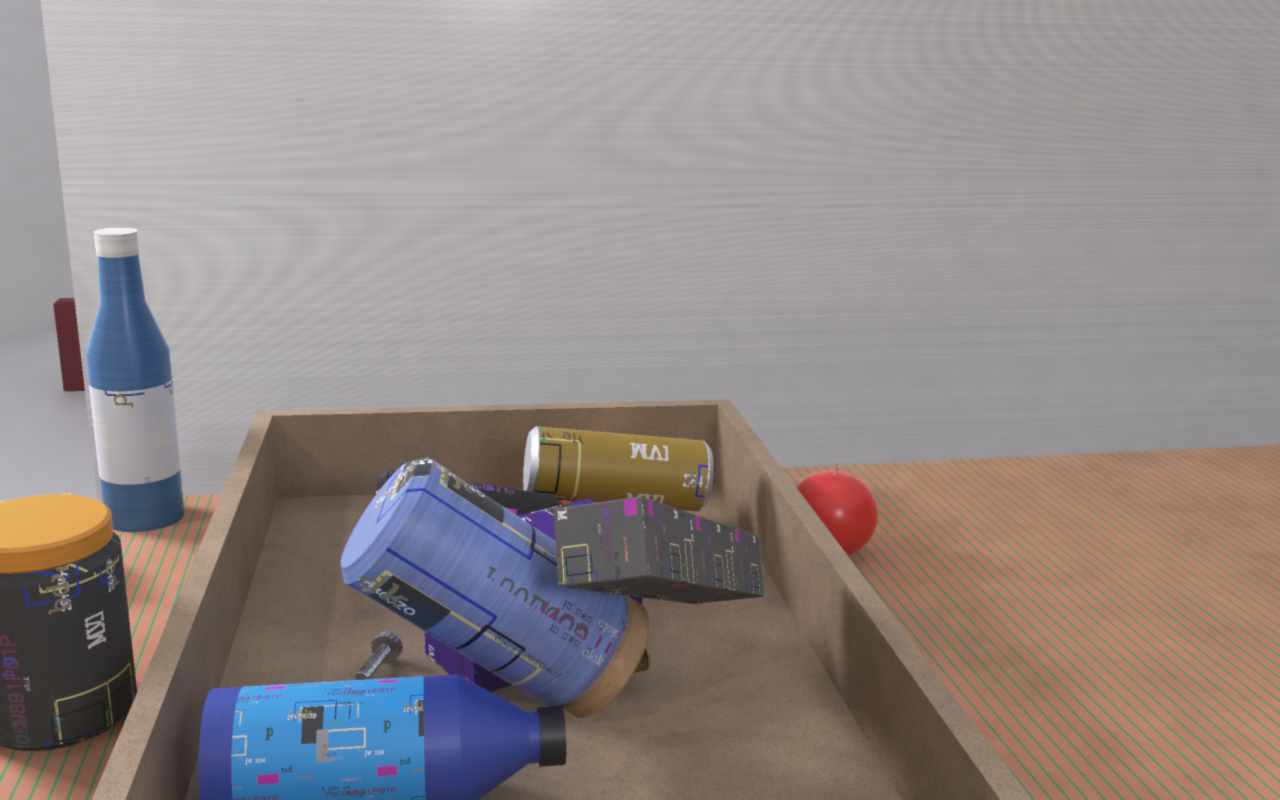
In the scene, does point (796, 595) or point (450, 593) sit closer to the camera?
point (450, 593)

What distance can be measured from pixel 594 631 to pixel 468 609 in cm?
6.7

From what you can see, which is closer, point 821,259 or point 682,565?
point 682,565

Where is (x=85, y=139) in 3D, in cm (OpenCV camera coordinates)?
(-56.8, -26.7, 126.9)

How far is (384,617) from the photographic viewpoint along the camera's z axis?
83.7 cm

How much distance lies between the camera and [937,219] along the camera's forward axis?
147.7cm

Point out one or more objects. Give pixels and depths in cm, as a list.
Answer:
- box (655, 553): 58.7 cm

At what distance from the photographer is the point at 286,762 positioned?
1.940 feet

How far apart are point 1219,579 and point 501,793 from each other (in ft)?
1.93

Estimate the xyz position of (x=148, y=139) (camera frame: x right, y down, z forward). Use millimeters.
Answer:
(-508, -269, 1281)

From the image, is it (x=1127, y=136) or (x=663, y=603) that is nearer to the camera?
(x=663, y=603)

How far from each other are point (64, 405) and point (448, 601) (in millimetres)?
3111

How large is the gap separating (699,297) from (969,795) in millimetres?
931

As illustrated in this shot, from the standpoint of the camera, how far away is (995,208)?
4.878 ft

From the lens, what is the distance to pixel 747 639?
82.1 centimetres

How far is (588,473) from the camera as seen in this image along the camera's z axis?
2.896 feet

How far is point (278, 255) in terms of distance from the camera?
52.80 inches

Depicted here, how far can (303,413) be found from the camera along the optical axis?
1.02 metres
